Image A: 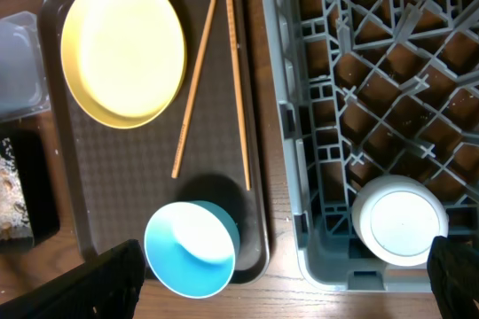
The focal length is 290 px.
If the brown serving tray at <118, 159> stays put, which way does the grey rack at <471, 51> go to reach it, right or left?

left

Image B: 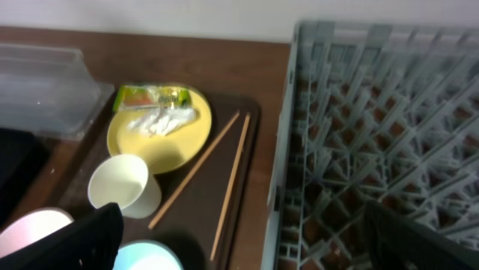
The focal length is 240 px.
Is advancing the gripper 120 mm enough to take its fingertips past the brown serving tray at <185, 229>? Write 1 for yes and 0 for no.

0

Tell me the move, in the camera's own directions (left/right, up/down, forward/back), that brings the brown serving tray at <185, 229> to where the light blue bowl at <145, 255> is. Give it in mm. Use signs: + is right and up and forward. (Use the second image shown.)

-40, -15, -45

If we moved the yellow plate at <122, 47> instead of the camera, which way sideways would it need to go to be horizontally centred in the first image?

right

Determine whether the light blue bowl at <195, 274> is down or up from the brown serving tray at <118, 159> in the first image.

down

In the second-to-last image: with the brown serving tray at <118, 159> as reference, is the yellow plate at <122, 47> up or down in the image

up

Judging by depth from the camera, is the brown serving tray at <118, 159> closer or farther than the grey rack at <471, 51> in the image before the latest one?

farther

